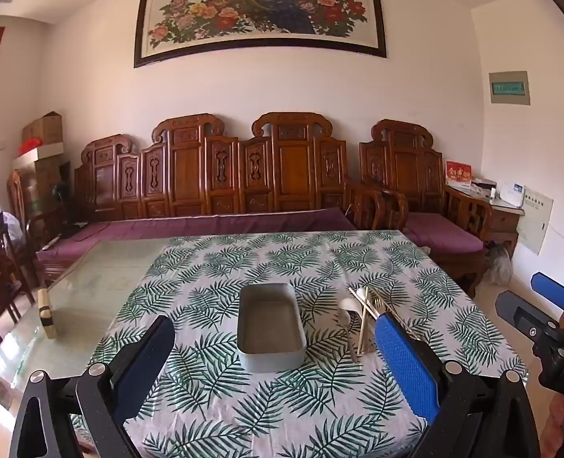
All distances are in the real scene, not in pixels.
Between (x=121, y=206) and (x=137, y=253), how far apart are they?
99.4 centimetres

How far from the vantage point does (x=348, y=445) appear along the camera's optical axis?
24.7 centimetres

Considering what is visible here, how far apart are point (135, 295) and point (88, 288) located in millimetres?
206

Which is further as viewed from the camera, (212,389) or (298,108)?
(298,108)

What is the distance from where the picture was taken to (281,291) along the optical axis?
56.5 cm

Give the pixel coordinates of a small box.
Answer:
(46, 313)

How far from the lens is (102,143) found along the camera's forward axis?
1.448 metres

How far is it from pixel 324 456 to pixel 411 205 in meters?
1.698

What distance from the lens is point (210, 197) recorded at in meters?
1.567

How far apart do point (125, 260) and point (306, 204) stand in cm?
113.7

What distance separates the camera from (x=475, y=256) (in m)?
1.104

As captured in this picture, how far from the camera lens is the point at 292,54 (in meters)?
1.371

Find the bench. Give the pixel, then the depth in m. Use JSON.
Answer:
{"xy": [174, 225], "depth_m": 1.396}

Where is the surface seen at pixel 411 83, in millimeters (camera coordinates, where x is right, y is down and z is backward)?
(971, -1110, -1436)

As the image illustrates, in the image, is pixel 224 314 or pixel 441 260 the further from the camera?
pixel 441 260

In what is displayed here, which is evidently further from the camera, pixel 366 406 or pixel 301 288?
pixel 301 288

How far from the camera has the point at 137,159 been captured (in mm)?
1509

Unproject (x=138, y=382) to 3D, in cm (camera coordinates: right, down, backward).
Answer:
(-5.4, 5.6, -6.8)

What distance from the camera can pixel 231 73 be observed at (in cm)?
140.4
